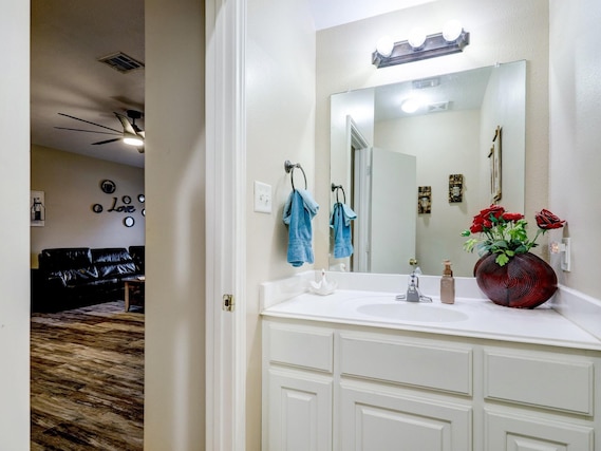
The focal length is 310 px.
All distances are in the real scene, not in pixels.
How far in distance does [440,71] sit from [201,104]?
4.18 feet

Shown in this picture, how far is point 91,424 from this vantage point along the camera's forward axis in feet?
6.51

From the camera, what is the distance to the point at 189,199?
128 cm

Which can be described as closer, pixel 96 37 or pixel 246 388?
pixel 246 388

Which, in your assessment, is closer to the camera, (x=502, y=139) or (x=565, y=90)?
(x=565, y=90)

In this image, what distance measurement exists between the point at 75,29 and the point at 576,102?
3053 mm

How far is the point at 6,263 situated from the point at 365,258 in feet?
5.15

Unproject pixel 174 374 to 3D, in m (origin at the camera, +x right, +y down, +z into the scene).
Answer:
(-0.52, 0.62, 1.32)

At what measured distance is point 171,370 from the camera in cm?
132

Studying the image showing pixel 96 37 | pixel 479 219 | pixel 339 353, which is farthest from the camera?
pixel 96 37

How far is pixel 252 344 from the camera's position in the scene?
1261mm

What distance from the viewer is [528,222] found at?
145cm

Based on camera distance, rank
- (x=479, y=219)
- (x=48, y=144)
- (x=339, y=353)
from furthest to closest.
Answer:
(x=48, y=144) > (x=479, y=219) > (x=339, y=353)

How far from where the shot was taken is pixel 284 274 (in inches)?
61.2

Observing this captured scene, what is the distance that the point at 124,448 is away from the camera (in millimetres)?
1761

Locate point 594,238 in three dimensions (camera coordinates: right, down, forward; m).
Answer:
(0.94, 0.04, 0.96)

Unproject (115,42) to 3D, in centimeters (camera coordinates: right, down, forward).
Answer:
(-142, -141, 248)

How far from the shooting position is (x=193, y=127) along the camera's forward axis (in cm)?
128

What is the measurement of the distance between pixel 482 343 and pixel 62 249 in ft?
20.5

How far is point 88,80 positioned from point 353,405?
11.9 feet

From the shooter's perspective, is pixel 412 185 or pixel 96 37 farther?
pixel 96 37

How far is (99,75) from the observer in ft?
9.89

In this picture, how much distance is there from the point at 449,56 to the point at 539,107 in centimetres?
52
